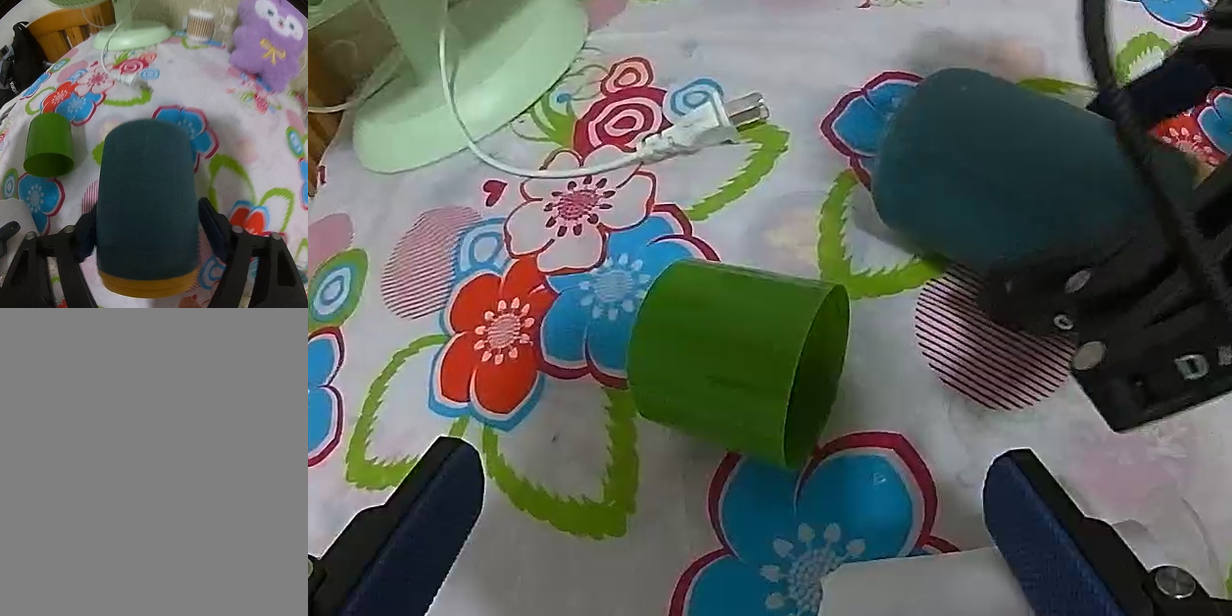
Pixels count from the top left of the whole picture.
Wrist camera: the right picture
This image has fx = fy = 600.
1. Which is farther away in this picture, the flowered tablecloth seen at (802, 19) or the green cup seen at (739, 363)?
flowered tablecloth
